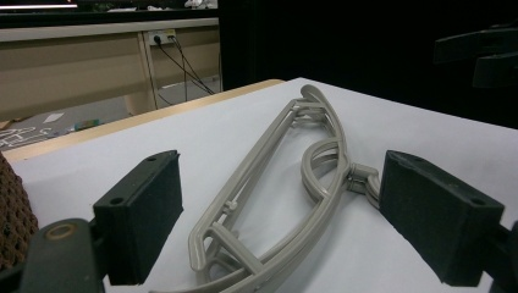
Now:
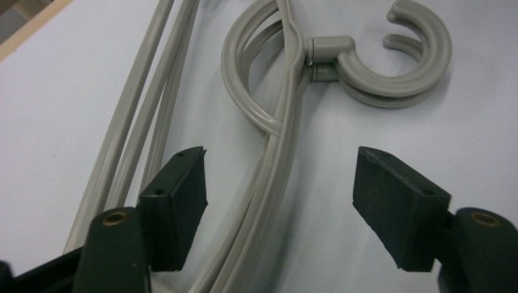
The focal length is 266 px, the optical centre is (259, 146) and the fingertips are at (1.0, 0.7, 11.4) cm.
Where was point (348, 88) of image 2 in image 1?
[371, 198]
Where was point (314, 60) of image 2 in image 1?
[353, 177]
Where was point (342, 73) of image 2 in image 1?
[369, 188]
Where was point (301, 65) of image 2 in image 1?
[345, 175]
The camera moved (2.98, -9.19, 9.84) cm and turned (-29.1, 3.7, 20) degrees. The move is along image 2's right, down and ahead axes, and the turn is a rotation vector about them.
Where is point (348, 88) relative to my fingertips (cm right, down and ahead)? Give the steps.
In image 1: (371, 198)
Lens distortion: small
With the camera's turn undone = (371, 198) rotated by (29.1, -3.7, -20) degrees = (345, 21)
Shift in y = 21 - 88 = -67 px
Pixels from centre = 21 - 146 = -125 px
Depth = (focal length * move down - pixels from centre * move ahead) / shift = (266 * (-9.19) - (-125) * 9.84) / (-67) = (-2444.54 - (-1230)) / (-67) = -1214.54 / (-67) = 18.1 cm
Right of the camera = (x - centre x) * depth / focal length = (348 - 259) * 18.1 / 266 = 6.1 cm
Down from the camera = (y - centre y) * depth / focal length = (88 - 146) * 18.1 / 266 = -3.9 cm
Offset = (right, down, depth) - fingertips = (6.1, -3.9, 18.1) - (1.0, 0.7, 11.4) = (5.1, -4.6, 6.7) cm
Is that point where the fingertips would close? no
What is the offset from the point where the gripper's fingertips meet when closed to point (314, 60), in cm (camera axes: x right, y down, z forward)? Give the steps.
In image 1: (353, 177)
Lens distortion: small
With the camera's turn undone = (353, 177) rotated by (29.1, -3.7, -20) degrees = (323, 4)
Shift in y = 4 - 60 = -56 px
Pixels from centre = 4 - 146 = -142 px
Depth = (focal length * move down - pixels from centre * move ahead) / shift = (266 * (-9.19) - (-142) * 9.84) / (-56) = (-2444.54 - (-1397.28)) / (-56) = -1047.26 / (-56) = 18.7 cm
Right of the camera = (x - centre x) * depth / focal length = (314 - 259) * 18.7 / 266 = 3.9 cm
Down from the camera = (y - centre y) * depth / focal length = (60 - 146) * 18.7 / 266 = -6.0 cm
Offset = (right, down, depth) - fingertips = (3.9, -6.0, 18.7) - (1.0, 0.7, 11.4) = (2.9, -6.7, 7.3) cm
Is that point where the fingertips would close? no
